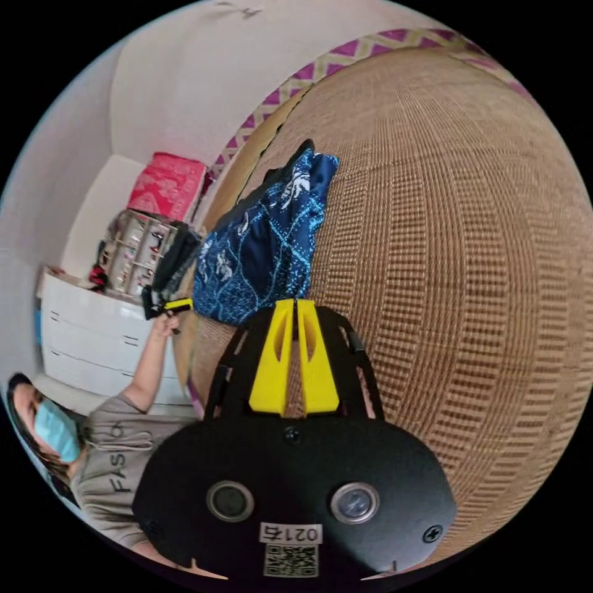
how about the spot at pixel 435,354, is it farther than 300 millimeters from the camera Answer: nope
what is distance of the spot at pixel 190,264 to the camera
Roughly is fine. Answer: 1033 millimeters
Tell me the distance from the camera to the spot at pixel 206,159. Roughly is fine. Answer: 2166 millimeters
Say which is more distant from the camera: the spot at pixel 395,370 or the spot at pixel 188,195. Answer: the spot at pixel 188,195
